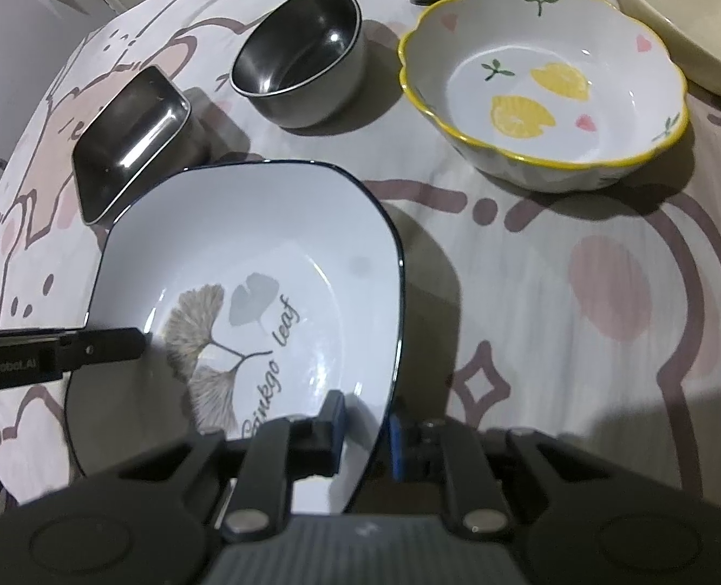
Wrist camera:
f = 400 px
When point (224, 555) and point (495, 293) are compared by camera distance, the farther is point (495, 293).
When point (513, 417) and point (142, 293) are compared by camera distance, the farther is point (142, 293).
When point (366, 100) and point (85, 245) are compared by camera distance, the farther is point (85, 245).
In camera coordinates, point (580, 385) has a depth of 145 millimetres.
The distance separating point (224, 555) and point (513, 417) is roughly 133 millimetres.
